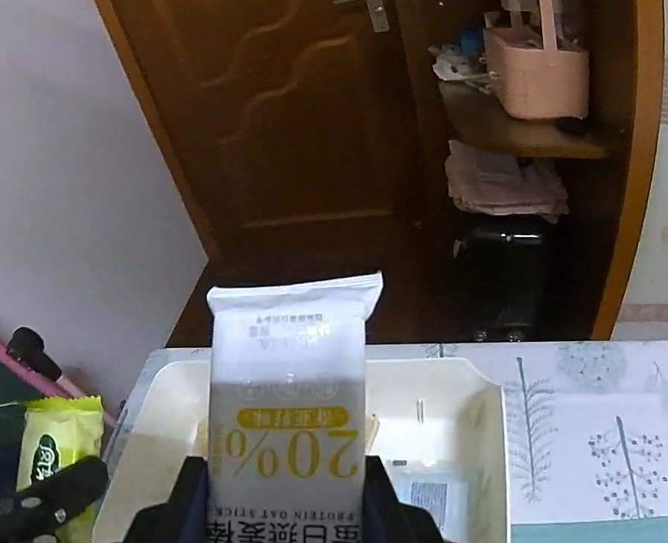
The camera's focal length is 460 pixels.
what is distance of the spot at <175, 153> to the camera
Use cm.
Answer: 148.5 centimetres
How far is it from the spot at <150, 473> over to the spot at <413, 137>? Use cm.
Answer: 124.5 centimetres
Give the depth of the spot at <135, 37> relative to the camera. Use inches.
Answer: 47.7 inches
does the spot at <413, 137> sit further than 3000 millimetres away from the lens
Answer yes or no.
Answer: no
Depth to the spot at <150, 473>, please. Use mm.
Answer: 358 millimetres
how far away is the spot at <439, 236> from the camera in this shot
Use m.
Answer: 1.509 metres
